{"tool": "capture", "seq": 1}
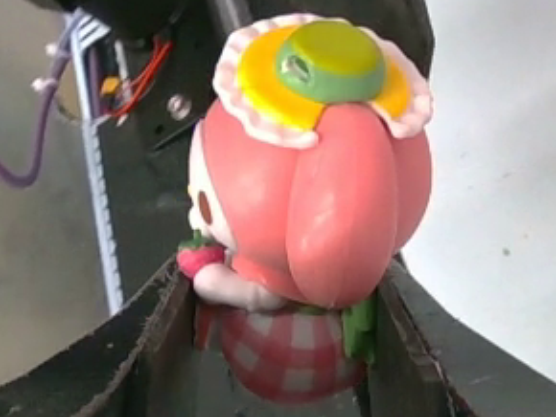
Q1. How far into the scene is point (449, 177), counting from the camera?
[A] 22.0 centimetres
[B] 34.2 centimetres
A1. [B] 34.2 centimetres

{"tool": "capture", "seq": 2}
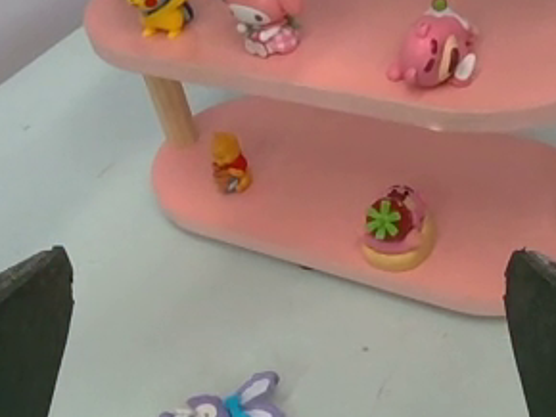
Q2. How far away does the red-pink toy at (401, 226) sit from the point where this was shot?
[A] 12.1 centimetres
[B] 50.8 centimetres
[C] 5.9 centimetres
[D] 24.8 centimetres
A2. [B] 50.8 centimetres

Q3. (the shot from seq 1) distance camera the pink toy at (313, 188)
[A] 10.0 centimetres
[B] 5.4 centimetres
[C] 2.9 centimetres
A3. [A] 10.0 centimetres

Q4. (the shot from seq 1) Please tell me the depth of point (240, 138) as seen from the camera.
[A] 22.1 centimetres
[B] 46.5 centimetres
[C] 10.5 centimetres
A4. [C] 10.5 centimetres

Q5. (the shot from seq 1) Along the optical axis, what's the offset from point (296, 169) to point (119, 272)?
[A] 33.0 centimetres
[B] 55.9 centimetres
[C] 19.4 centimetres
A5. [A] 33.0 centimetres

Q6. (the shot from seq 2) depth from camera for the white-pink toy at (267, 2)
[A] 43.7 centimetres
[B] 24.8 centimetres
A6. [A] 43.7 centimetres

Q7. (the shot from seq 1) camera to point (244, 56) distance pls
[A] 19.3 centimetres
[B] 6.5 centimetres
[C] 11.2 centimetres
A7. [C] 11.2 centimetres

